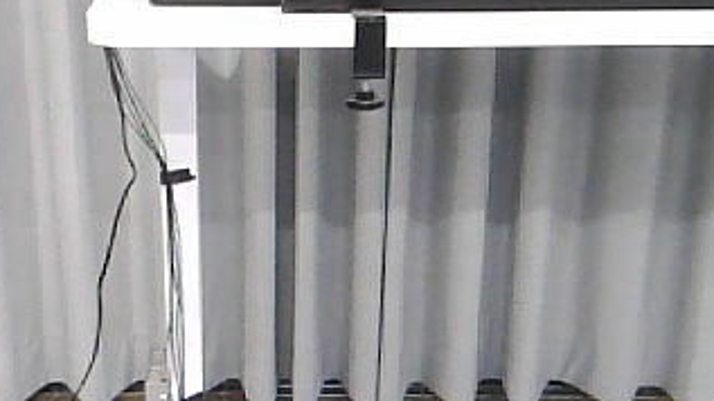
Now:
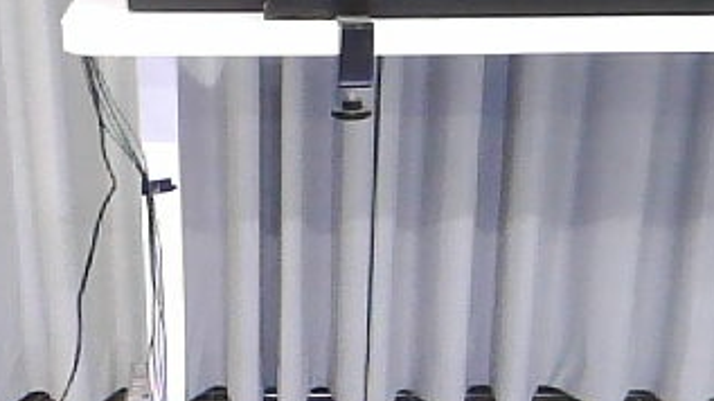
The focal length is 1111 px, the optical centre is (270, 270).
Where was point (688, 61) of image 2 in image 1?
[696, 56]
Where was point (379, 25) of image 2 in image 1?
[392, 19]
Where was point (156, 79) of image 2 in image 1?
[175, 72]
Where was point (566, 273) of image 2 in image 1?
[576, 267]
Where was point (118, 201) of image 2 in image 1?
[137, 191]
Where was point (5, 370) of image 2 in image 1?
[25, 360]
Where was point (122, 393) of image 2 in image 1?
[139, 383]
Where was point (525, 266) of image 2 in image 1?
[536, 260]
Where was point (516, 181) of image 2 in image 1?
[527, 175]
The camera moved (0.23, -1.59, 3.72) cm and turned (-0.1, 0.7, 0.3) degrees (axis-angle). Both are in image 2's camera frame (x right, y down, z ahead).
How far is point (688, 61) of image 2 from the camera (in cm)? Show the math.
In image 1: (696, 56)
Lens distortion: small
With the camera's turn undone = (696, 56) rotated by (0.1, -0.7, -0.3) degrees = (680, 53)
Shift in x = 680 − 688 = -8 px, too small to triangulate
Estimated depth ≈ 172.6 cm
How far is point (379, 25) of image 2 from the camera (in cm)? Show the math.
In image 1: (392, 19)
Lens distortion: small
With the camera's turn undone = (392, 19) rotated by (0.1, -0.7, -0.3) degrees = (377, 17)
Shift in y = 17 − 25 = -8 px, too small to triangulate
Estimated depth ≈ 97.3 cm
